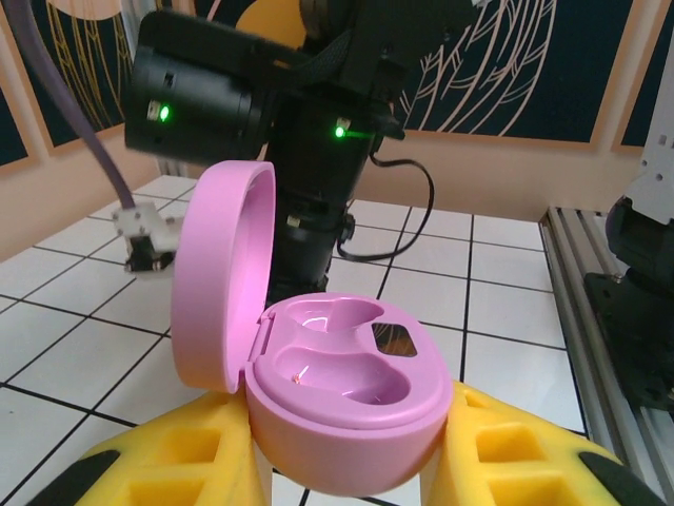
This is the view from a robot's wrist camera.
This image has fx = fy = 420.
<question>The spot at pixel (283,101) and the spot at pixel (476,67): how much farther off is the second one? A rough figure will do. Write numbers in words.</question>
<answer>Four hundred eighteen millimetres</answer>
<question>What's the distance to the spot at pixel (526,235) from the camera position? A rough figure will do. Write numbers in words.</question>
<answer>Six hundred fourteen millimetres</answer>
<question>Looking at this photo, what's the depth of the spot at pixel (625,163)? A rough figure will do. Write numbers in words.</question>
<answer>Six hundred thirty-five millimetres</answer>
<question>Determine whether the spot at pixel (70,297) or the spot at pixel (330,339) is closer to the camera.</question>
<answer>The spot at pixel (330,339)</answer>
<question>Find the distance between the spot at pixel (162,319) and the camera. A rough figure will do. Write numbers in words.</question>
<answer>Four hundred fifty-five millimetres</answer>
